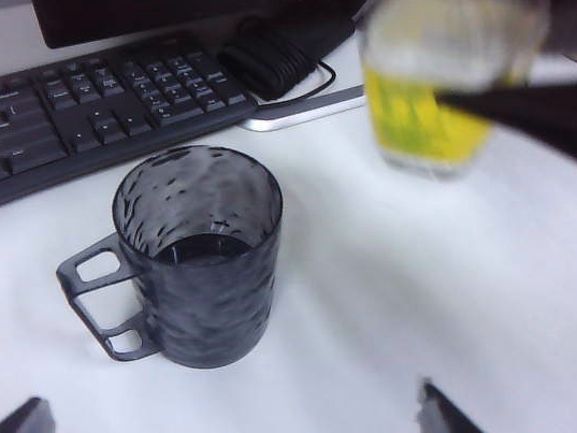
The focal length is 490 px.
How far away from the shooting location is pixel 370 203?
14.20 inches

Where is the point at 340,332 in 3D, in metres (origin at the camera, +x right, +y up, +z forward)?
(0.030, -0.068, 0.288)

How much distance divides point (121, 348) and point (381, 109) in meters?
0.190

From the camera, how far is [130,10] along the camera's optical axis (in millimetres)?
336

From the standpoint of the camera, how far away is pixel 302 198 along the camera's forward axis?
0.360 metres

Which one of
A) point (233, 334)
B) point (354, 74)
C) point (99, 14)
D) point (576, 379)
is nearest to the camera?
point (233, 334)

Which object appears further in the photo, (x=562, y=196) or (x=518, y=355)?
(x=562, y=196)

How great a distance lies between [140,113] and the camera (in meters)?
0.376

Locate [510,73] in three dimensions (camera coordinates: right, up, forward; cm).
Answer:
(8.6, 5.5, 19.0)

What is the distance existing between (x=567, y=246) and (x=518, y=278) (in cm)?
5.3

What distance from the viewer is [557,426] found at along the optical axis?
26.1 centimetres

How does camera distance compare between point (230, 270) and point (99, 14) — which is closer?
point (230, 270)

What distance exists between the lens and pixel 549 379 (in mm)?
278

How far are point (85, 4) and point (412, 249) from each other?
10.73 inches

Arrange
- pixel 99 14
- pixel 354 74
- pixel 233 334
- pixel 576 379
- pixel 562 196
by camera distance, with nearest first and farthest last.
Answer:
pixel 233 334
pixel 576 379
pixel 99 14
pixel 562 196
pixel 354 74

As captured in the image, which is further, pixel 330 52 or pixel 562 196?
pixel 330 52

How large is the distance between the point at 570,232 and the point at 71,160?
358mm

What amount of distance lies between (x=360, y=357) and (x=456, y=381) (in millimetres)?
53

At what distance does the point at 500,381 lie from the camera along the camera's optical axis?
0.905 ft

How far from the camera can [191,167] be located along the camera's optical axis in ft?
0.819

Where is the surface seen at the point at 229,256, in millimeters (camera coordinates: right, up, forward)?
(-35, -24, 290)

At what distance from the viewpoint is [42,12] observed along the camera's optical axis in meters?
0.312

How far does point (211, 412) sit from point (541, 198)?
0.940 ft
